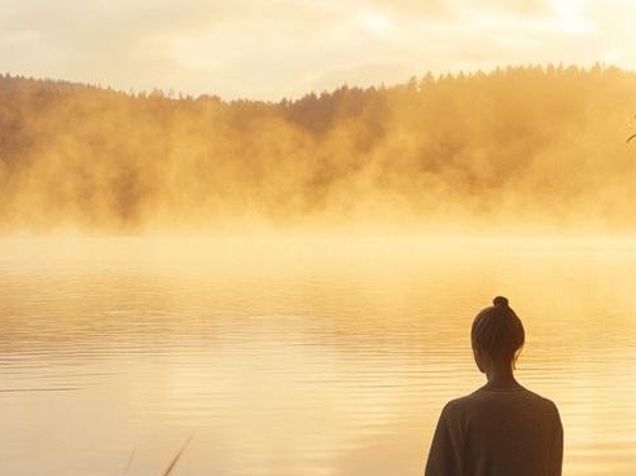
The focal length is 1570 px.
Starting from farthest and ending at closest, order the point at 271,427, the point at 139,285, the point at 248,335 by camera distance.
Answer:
the point at 139,285
the point at 248,335
the point at 271,427

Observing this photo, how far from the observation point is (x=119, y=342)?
2409cm

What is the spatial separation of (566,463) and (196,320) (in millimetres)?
16236

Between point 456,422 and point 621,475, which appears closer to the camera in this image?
point 456,422

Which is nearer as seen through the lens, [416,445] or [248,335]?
[416,445]

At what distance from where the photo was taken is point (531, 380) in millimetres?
19348

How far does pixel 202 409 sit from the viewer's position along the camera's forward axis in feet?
54.5

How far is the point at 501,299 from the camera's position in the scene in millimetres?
7878

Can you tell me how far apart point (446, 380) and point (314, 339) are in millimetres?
6247

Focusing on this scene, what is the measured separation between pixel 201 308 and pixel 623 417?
1669 cm

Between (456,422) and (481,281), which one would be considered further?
(481,281)

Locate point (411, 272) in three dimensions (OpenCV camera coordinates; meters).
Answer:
(2.89, 1.08, 49.87)

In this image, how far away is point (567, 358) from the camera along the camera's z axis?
882 inches

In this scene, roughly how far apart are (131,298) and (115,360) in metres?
14.1

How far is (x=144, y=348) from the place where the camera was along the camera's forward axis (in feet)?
75.8

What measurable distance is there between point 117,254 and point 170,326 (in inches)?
1600

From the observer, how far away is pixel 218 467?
510 inches

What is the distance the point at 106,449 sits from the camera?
1354 centimetres

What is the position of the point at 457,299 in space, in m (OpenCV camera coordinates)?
(3.04, 1.36, 34.97)

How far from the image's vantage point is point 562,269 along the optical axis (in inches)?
2124

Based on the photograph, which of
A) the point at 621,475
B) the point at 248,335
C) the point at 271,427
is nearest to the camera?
the point at 621,475

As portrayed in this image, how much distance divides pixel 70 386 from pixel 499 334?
11.3 metres

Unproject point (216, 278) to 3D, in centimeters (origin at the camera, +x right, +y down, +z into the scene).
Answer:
(-295, 119, 4582)
